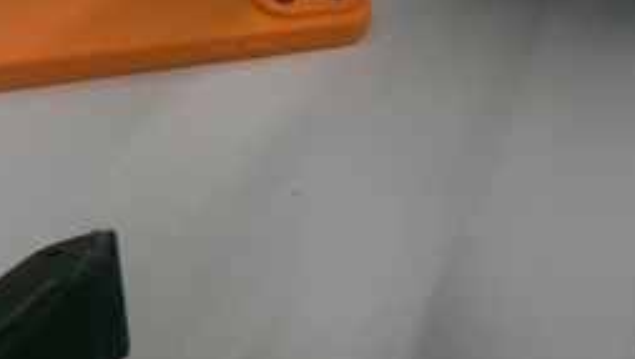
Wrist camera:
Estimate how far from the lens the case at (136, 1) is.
Roughly 0.20 meters.
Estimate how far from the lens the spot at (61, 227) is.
Roughly 0.15 meters.
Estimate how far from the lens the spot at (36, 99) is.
Roughly 0.18 meters.
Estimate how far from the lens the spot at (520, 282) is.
Roughly 0.16 meters.
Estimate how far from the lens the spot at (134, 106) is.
Roughly 0.18 meters.
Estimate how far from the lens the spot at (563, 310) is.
Roughly 0.16 meters.
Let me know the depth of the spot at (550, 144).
The depth is 0.20 meters.
